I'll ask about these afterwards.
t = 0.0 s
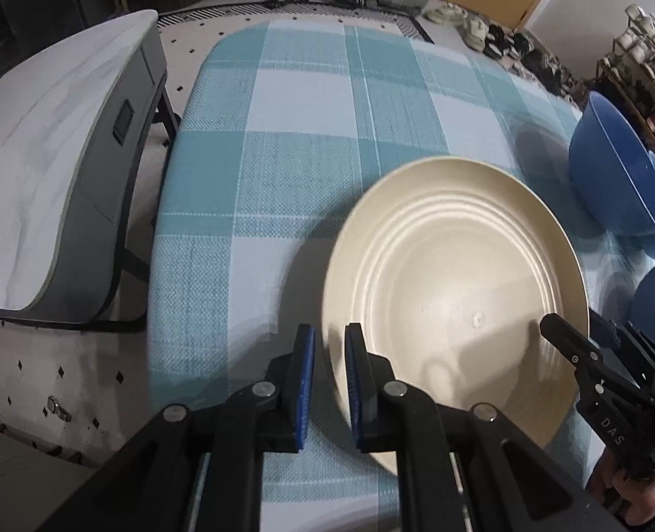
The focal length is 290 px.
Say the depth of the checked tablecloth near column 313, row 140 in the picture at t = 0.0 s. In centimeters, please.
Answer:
17.6
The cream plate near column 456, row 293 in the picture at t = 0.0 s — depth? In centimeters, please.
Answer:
15.8
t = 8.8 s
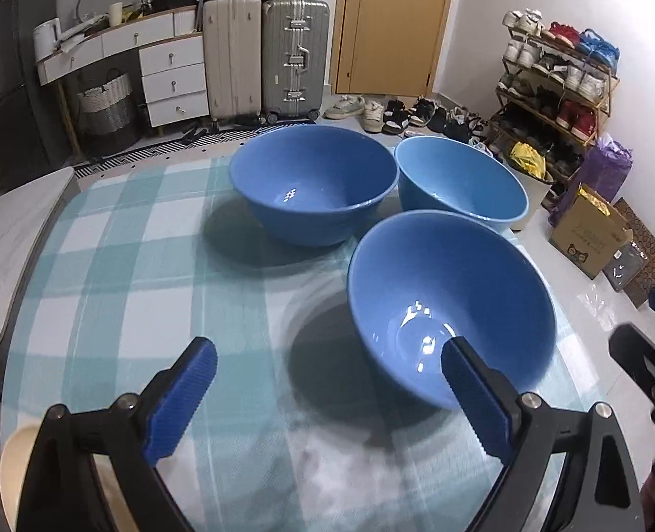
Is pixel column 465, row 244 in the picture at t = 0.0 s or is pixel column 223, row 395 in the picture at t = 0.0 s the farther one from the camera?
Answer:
pixel column 465, row 244 in the picture at t = 0.0 s
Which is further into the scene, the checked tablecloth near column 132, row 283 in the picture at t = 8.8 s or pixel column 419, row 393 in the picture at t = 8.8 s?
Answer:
checked tablecloth near column 132, row 283 in the picture at t = 8.8 s
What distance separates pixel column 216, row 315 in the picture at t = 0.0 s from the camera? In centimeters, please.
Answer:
13.8
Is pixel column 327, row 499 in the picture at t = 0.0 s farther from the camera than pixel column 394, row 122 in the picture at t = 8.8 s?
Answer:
No.
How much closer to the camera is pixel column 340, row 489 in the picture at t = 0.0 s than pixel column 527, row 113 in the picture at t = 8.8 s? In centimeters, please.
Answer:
112.3
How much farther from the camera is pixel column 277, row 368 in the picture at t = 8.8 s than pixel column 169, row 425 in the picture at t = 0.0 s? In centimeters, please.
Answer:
16.8
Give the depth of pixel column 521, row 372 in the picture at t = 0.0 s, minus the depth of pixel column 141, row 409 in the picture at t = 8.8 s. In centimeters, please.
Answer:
9.0
